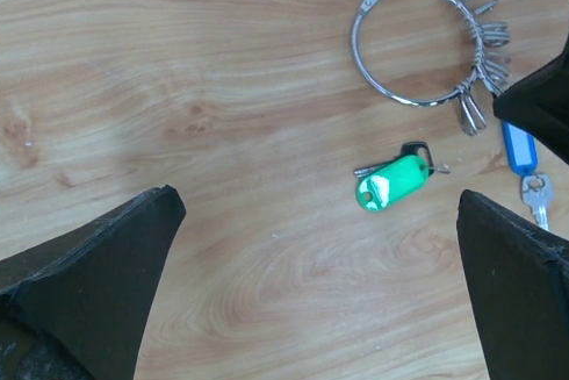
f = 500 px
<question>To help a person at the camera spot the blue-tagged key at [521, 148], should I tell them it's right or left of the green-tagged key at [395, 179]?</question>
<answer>right</answer>
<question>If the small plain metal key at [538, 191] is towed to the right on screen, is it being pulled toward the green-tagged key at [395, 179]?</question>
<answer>no</answer>
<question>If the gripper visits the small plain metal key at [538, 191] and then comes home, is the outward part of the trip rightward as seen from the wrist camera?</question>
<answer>yes</answer>
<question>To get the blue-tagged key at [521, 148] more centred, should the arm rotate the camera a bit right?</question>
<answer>yes</answer>
